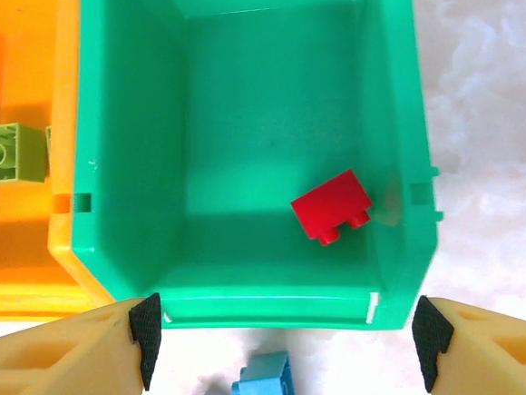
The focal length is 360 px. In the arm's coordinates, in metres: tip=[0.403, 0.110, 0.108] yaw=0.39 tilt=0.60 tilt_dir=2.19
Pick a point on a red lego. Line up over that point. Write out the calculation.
Red lego: pixel (339, 202)
Going straight down, the gripper lands at: (304, 285)
Offset right in the image ≈ 0.014 m
Offset up in the image ≈ 0.034 m
Image right, in the arm's axes = (cos(yaw), sin(yaw)) = (cos(0.39), sin(0.39)) = (0.925, 0.380)
Image up, in the arm's axes = (-sin(yaw), cos(yaw)) = (-0.380, 0.925)
Move = offset right × image right + offset up × image up = 0.014 × (0.925, 0.380) + 0.034 × (-0.380, 0.925) = (0.000, 0.037) m
New position = tip + move = (0.403, 0.110) + (0.000, 0.037) = (0.403, 0.147) m
Distance to move = √(0.000² + 0.037²) = 0.037 m
Already lined up (within 0.02 m)? 0.037 ≥ 0.02, so no
